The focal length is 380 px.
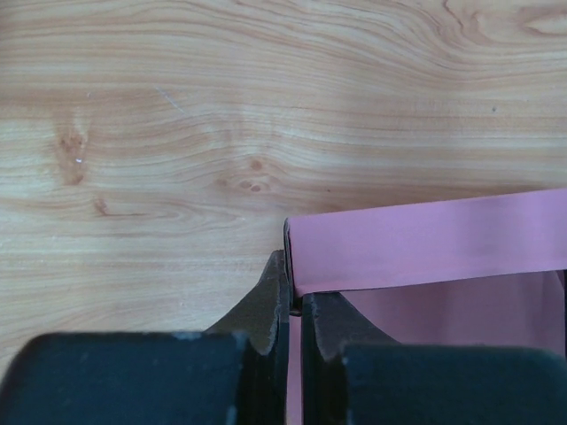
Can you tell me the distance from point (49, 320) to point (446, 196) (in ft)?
0.659

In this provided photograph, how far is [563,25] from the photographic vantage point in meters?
0.191

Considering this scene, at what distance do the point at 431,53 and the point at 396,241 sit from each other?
0.133 meters

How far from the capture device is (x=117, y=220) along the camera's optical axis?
0.189 m

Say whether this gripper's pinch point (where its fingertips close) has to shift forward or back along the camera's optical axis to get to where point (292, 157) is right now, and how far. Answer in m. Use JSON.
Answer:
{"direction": "forward", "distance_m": 0.040}

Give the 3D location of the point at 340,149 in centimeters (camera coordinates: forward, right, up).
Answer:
(18.9, 2.8, 3.1)

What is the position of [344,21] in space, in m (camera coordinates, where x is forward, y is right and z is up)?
(0.195, 0.031, 0.098)

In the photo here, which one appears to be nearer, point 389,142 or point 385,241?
point 385,241

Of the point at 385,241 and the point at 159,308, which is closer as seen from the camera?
the point at 385,241

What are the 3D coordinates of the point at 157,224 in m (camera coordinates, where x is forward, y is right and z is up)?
(0.188, -0.061, -0.006)

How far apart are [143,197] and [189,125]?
0.042 metres

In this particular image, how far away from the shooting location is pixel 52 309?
0.186 metres

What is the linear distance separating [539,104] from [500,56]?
32 mm

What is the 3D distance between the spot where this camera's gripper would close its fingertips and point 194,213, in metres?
0.064

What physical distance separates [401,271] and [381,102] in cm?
11.5

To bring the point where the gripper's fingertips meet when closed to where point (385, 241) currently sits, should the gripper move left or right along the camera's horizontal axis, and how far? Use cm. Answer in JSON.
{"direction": "right", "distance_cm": 2.3}

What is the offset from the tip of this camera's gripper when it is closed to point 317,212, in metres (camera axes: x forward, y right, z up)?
(0.037, 0.012, 0.019)

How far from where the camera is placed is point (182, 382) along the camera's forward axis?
3.1 cm

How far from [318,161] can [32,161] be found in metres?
0.141

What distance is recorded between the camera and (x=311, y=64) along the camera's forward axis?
19.3 cm

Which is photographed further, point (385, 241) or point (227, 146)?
point (227, 146)

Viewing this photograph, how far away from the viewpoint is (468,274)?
0.331 ft

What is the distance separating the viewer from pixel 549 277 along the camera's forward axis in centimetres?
17.6

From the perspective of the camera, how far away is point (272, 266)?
12.9 cm

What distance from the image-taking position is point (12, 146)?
194mm
